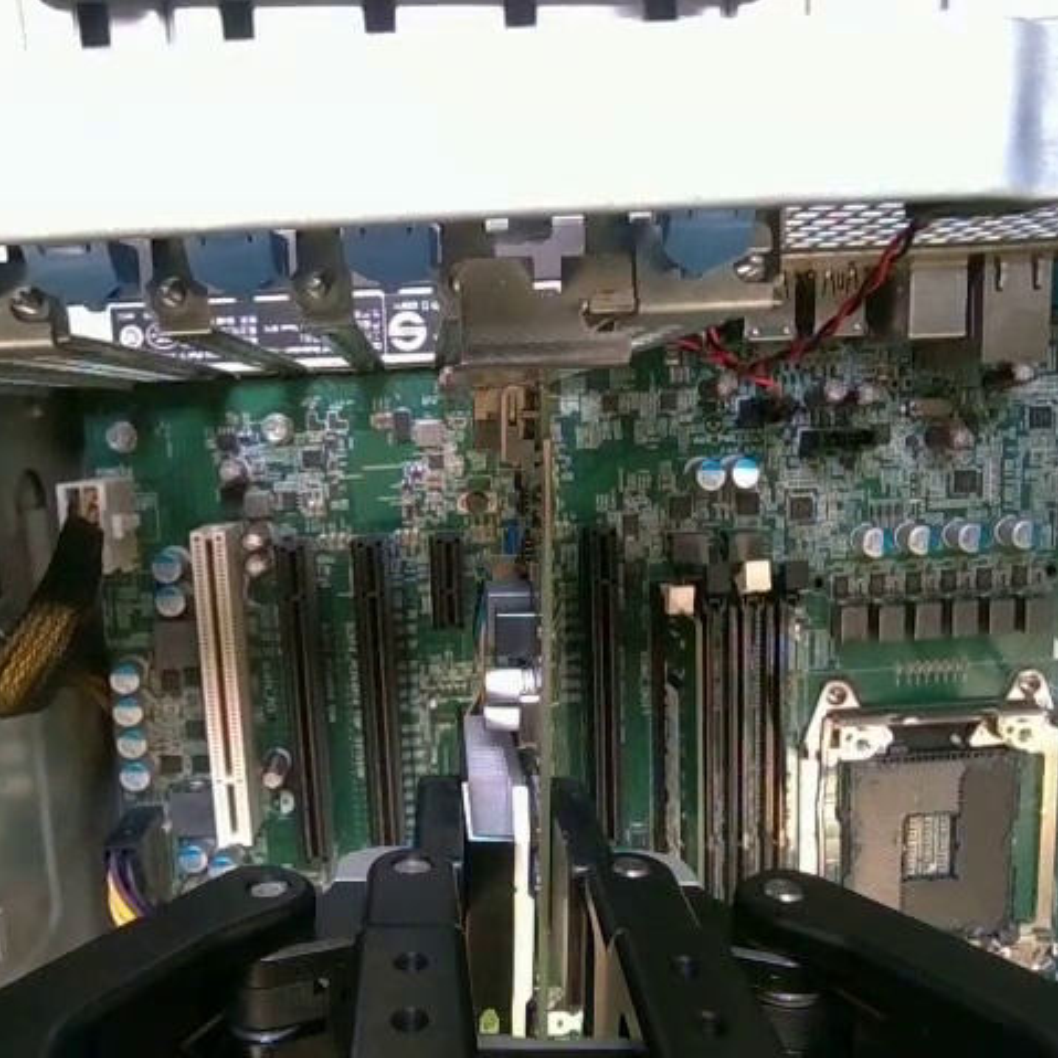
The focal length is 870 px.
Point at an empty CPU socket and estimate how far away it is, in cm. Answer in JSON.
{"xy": [935, 818], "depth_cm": 24.9}
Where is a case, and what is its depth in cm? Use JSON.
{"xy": [438, 131], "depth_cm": 7.9}
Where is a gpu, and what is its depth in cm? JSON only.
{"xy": [531, 663], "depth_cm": 15.0}
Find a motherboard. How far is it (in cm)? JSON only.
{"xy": [396, 487], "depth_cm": 23.5}
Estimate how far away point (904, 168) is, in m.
0.081
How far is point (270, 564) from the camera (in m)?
0.234
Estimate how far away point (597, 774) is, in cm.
24.4
